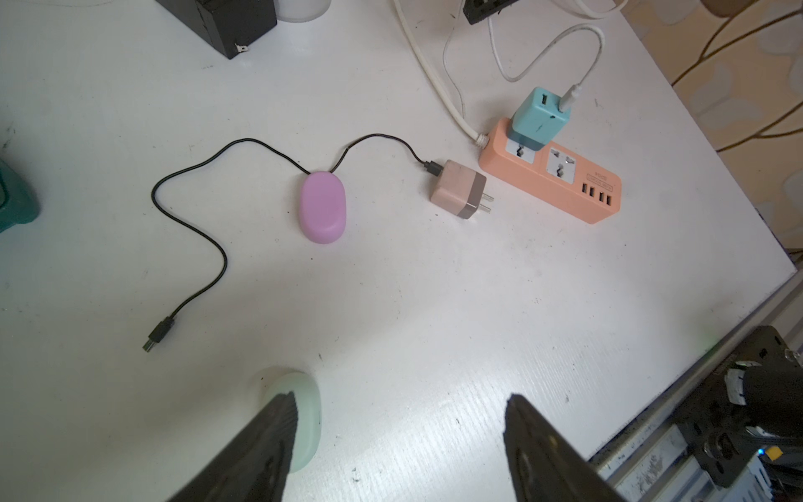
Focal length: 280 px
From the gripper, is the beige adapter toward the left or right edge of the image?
right
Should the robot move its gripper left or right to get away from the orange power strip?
left
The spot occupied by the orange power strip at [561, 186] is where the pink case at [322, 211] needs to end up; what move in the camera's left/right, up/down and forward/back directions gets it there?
23.6 centimetres to the right, 3.3 centimetres up and 6.0 centimetres forward
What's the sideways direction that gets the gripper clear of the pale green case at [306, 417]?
right
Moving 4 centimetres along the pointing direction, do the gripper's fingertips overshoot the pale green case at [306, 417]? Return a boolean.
false
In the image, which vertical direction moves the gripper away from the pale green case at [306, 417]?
up
